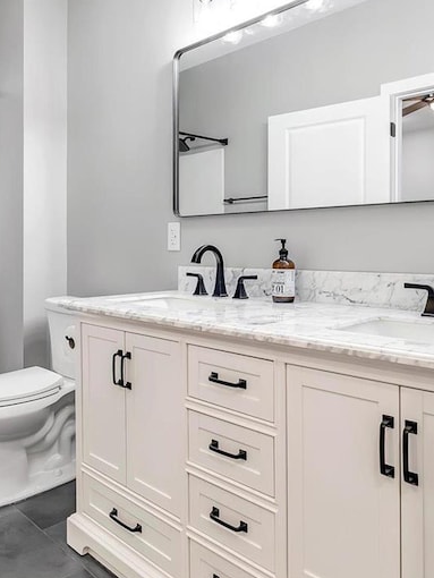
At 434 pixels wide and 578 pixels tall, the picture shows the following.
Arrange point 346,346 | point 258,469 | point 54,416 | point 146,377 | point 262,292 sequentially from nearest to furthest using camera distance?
point 346,346
point 258,469
point 146,377
point 262,292
point 54,416

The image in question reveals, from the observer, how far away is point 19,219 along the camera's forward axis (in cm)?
272

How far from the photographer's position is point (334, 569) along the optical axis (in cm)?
109

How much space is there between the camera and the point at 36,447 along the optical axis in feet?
7.59

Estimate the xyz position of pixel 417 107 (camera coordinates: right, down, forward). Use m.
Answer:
(0.56, -0.51, 1.43)

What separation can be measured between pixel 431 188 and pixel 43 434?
189 cm

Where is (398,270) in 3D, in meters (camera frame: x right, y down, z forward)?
(0.53, -0.06, 1.52)

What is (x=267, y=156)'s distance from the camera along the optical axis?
181 centimetres

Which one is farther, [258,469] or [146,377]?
[146,377]

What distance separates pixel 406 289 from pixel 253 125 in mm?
812

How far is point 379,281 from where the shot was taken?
5.08 ft

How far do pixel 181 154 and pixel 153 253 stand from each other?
476 mm

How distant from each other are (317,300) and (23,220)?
5.75 ft

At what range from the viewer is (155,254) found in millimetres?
2335

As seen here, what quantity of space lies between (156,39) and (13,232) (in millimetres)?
1304

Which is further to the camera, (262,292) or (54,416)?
(54,416)

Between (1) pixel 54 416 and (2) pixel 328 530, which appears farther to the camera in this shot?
(1) pixel 54 416

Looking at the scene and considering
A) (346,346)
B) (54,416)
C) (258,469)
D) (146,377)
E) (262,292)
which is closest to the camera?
(346,346)

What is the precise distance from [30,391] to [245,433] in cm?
122

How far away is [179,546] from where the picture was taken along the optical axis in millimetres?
1446

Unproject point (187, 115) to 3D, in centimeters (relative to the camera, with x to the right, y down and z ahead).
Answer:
(-12, -73, 210)

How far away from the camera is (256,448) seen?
3.98ft

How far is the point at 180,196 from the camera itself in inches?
85.2
